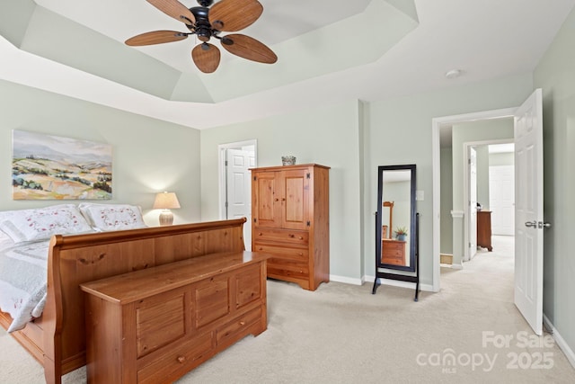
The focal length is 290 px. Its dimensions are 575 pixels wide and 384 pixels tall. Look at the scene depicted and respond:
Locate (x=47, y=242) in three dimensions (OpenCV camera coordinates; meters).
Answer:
(-2.41, 0.50, 2.86)

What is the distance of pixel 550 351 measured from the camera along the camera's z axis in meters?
2.14

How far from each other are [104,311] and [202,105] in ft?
10.4

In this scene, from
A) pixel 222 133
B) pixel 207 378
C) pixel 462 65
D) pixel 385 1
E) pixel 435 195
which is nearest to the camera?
pixel 207 378

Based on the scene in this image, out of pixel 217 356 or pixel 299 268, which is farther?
pixel 299 268

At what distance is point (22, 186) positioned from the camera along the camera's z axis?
3.28 m

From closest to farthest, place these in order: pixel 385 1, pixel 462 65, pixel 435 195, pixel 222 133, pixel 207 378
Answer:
pixel 207 378, pixel 385 1, pixel 462 65, pixel 435 195, pixel 222 133

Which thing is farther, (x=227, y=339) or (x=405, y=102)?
(x=405, y=102)

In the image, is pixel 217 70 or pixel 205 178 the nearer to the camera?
pixel 217 70

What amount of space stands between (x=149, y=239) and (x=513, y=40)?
3.38 m

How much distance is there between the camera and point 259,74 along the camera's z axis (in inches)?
137

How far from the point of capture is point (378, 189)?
365cm

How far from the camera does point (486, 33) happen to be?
230cm

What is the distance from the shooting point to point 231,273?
2.18 m

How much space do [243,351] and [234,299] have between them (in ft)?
1.31

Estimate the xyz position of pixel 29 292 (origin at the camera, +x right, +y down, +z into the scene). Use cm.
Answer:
(-171, 67, 189)

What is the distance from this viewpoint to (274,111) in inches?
171

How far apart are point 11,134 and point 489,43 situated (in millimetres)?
4958

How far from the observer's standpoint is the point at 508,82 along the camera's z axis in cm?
312

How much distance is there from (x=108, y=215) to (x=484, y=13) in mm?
4267

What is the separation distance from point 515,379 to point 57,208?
14.5 feet

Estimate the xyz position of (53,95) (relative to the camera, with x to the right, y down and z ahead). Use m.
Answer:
(-2.92, -1.20, 3.55)

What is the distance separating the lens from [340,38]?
9.32ft
